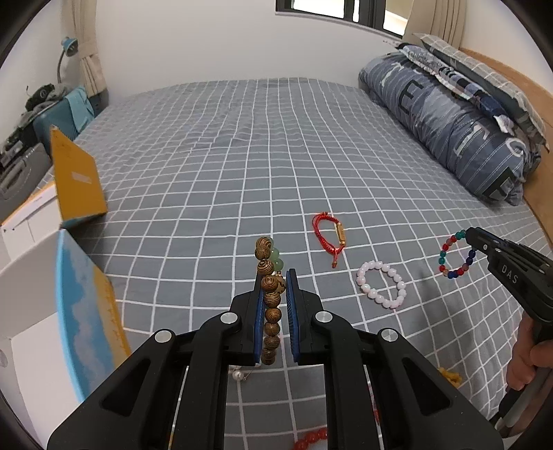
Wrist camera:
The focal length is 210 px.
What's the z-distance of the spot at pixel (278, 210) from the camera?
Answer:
Around 13.4 inches.
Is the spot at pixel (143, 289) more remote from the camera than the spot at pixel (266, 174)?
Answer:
No.
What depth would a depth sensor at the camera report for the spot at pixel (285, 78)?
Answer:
Around 33.9 inches.
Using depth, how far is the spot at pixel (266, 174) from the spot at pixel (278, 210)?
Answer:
Around 4.4 inches.
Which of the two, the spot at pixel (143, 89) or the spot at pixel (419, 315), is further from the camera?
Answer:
The spot at pixel (143, 89).
